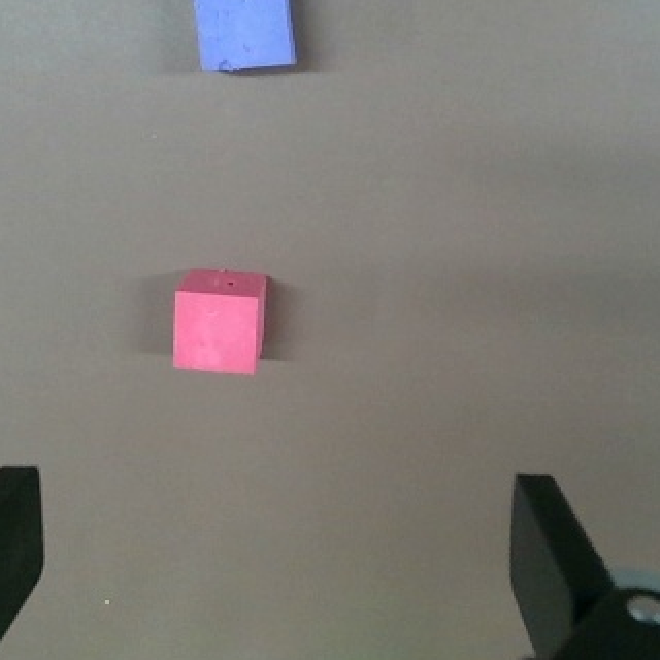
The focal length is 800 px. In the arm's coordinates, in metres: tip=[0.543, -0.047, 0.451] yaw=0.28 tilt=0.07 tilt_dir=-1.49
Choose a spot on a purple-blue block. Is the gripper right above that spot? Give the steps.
Purple-blue block: pixel (242, 13)
Going straight down, the gripper lands at: (323, 207)
Offset right in the picture ≈ -0.050 m
Offset up in the picture ≈ 0.140 m
Picture right, in the arm's axes = (cos(yaw), sin(yaw)) = (cos(0.28), sin(0.28)) = (0.961, 0.276)
Picture up, in the arm's axes = (-sin(yaw), cos(yaw)) = (-0.276, 0.961)
Move = offset right × picture right + offset up × picture up = -0.050 × (0.961, 0.276) + 0.140 × (-0.276, 0.961) = (-0.087, 0.121) m
Target = tip + move = (0.543, -0.047) + (-0.087, 0.121) = (0.456, 0.074) m
Distance to move = √((-0.087)² + 0.121²) = 0.149 m
Lined up (within 0.02 m)? 0.149 ≥ 0.02, so no
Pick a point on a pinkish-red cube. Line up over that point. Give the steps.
Pinkish-red cube: pixel (219, 302)
Going straight down, the gripper lands at: (323, 207)
Offset right in the picture ≈ -0.074 m
Offset up in the picture ≈ -0.059 m
Picture right, in the arm's axes = (cos(yaw), sin(yaw)) = (cos(0.28), sin(0.28)) = (0.961, 0.276)
Picture up, in the arm's axes = (-sin(yaw), cos(yaw)) = (-0.276, 0.961)
Move = offset right × picture right + offset up × picture up = -0.074 × (0.961, 0.276) + (-0.059) × (-0.276, 0.961) = (-0.055, -0.077) m
Target = tip + move = (0.543, -0.047) + (-0.055, -0.077) = (0.488, -0.124) m
Distance to move = √((-0.055)² + (-0.077)²) = 0.095 m
Lined up to begin with (within 0.02 m)? 0.095 ≥ 0.02, so no
